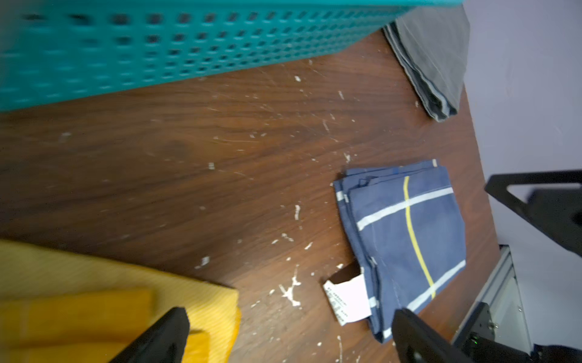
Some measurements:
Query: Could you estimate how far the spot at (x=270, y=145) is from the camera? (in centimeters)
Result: 17.8 cm.
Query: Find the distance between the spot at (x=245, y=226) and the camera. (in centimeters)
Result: 15.9 cm.
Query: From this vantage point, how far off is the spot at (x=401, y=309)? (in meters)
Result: 0.084 m.
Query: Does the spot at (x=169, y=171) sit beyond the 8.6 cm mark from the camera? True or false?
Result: True.
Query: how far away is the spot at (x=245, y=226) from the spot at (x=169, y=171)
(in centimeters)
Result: 6.4 cm.
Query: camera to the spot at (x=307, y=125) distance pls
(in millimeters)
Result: 202 mm.
